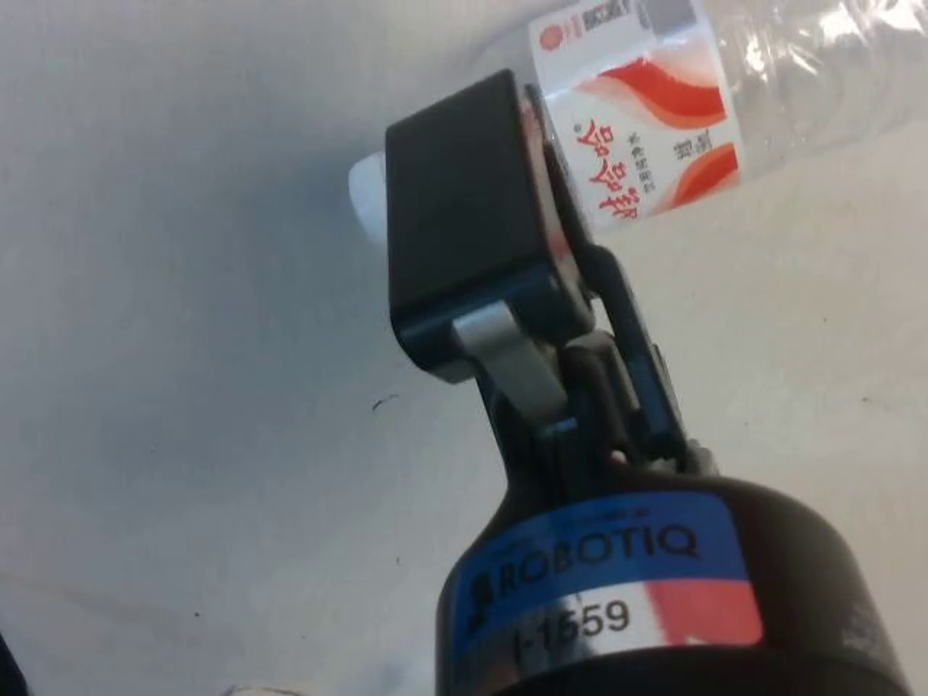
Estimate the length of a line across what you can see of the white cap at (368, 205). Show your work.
True size ≈ 2.7 cm
Endpoints: (368, 157), (368, 238)
Apparent size = 238 - 157 = 81 px
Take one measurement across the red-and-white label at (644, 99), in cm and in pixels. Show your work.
True size ≈ 4.8 cm
Endpoints: (553, 129), (722, 74)
Apparent size = sqrt((722 - 553)^2 + (129 - 74)^2) = 178 px
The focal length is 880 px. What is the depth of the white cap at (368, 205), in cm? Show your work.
Depth = focal length * true size / apparent size = 880 * 2.7 / 81 = 29.3 cm
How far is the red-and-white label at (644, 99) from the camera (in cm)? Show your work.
Depth = focal length * true size / apparent size = 880 * 4.8 / 178 = 23.7 cm
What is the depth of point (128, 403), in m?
0.406
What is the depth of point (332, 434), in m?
0.423
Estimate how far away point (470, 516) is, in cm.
46.8
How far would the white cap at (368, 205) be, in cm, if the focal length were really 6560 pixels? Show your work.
Depth = focal length * true size / apparent size = 6560 * 2.7 / 81 = 218.7 cm
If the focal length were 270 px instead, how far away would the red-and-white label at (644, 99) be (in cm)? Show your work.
Depth = focal length * true size / apparent size = 270 * 4.8 / 178 = 7.3 cm
